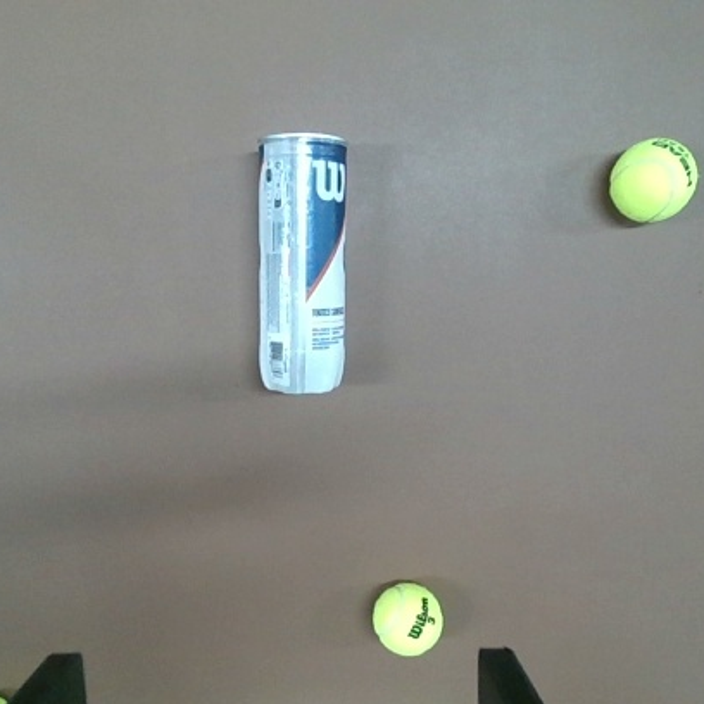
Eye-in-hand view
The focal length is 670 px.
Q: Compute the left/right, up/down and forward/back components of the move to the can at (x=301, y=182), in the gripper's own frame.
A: 0.6 centimeters to the left / 20.2 centimeters up / 39.0 centimeters forward
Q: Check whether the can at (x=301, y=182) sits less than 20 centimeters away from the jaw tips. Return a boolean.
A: false
